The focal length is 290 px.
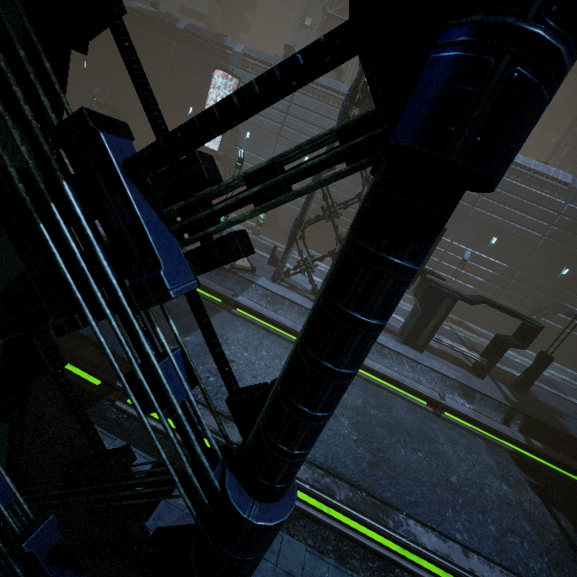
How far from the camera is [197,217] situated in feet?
6.45

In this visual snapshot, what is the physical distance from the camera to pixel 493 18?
0.74 m

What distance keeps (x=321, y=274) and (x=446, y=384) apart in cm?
1079

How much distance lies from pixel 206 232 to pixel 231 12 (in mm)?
57530

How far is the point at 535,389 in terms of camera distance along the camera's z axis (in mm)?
17141

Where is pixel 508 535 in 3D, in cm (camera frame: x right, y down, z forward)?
(616, 692, 806)

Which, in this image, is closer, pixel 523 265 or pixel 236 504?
pixel 236 504

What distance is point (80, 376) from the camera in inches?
276

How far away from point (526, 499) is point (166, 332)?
44.5 ft

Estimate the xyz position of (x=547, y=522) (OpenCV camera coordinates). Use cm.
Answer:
(821, 741, 914)

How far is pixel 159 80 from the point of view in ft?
89.8

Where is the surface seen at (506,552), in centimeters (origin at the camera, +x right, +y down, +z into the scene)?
(570, 691, 756)

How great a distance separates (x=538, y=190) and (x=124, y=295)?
103 ft

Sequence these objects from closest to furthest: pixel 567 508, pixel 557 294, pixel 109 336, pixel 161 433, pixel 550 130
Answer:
1. pixel 161 433
2. pixel 109 336
3. pixel 567 508
4. pixel 557 294
5. pixel 550 130

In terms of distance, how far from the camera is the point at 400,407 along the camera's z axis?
11.7 meters

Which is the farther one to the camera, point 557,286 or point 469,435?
point 557,286

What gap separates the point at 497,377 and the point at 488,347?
7.80ft

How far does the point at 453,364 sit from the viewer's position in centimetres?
1535

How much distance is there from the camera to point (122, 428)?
20.6 feet

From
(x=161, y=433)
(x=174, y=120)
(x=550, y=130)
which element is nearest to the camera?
(x=161, y=433)

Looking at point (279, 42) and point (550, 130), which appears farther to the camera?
point (279, 42)

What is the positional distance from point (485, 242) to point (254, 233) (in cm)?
1989

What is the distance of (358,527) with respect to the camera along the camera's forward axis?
250 inches
